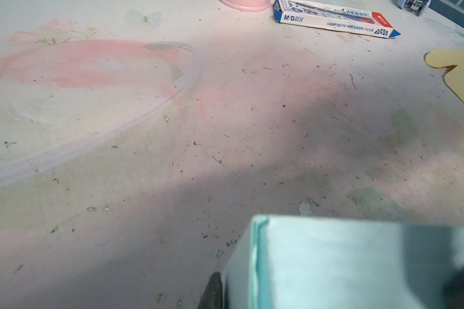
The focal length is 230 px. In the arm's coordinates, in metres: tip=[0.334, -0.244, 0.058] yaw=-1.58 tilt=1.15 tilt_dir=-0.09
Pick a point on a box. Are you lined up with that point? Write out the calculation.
Box: at (303, 13)
Where the gripper would land if it went straight down: (235, 281)
Error right in the image ≈ 0.110 m
Error up in the image ≈ 0.340 m
Image right, in the arm's axes = (cos(yaw), sin(yaw)) = (cos(-1.58), sin(-1.58)) = (-0.009, -1.000)
Image up, in the arm's axes = (-sin(yaw), cos(yaw)) = (1.000, -0.009)
Move = error right × image right + error up × image up = 0.110 × (-0.009, -1.000) + 0.340 × (1.000, -0.009) = (0.339, -0.113) m
New position = tip + move = (0.334, -0.244) + (0.339, -0.113) = (0.673, -0.357) m
Distance to move = √(0.339² + (-0.113)²) = 0.357 m
Lined up (within 0.02 m)? 0.357 ≥ 0.02, so no
